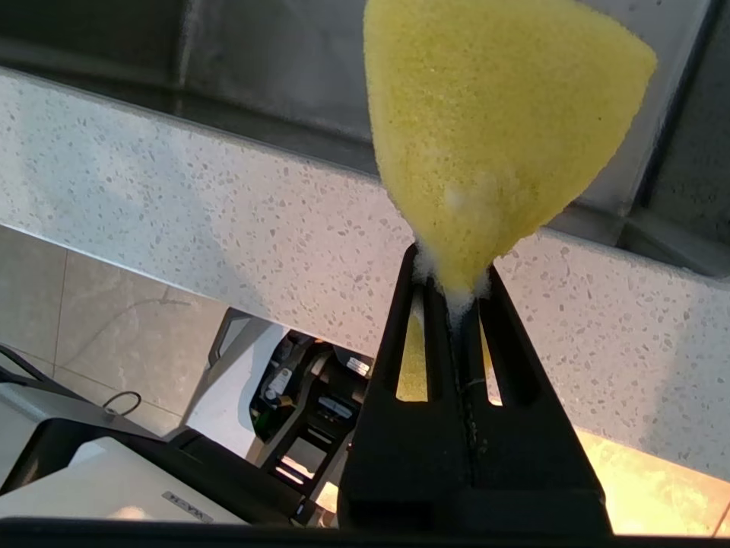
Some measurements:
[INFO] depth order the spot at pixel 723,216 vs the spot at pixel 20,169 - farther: The spot at pixel 20,169.
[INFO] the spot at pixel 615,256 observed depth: 0.25 metres.
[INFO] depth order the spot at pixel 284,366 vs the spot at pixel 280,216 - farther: The spot at pixel 284,366.
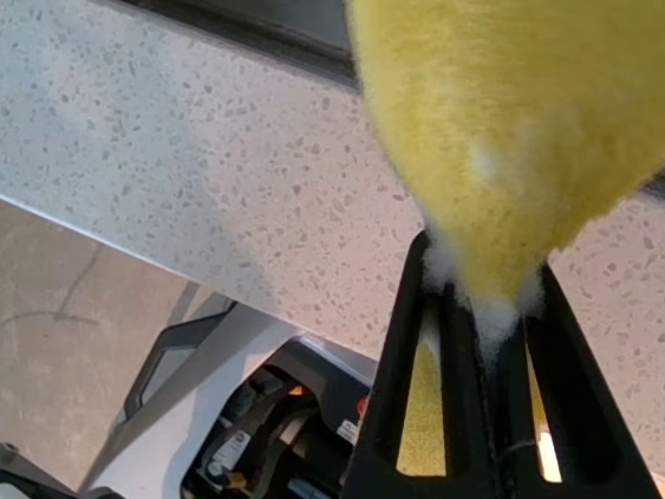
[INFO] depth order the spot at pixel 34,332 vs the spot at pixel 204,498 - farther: The spot at pixel 34,332.
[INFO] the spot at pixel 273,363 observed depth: 1.07 metres.
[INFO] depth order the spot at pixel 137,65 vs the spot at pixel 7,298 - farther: The spot at pixel 7,298.
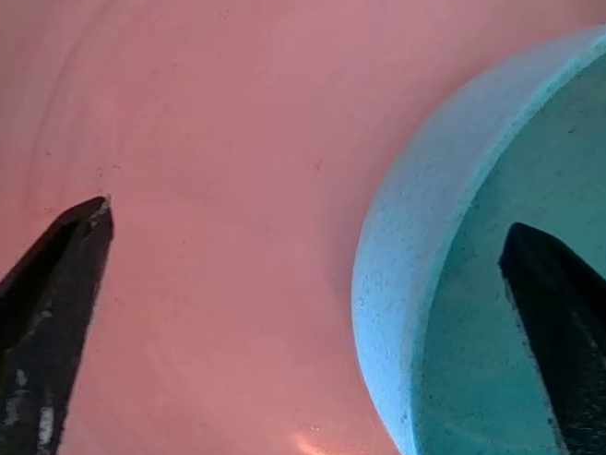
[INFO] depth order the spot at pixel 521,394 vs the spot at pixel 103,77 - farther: The spot at pixel 521,394.
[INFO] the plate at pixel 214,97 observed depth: 0.13 metres.
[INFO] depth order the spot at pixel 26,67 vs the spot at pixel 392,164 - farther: The spot at pixel 392,164.
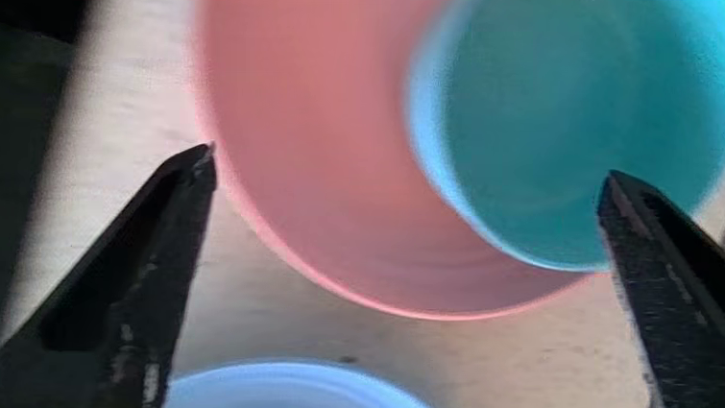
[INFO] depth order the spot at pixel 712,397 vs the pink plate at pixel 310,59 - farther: The pink plate at pixel 310,59.
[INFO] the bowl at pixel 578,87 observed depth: 0.25 metres.
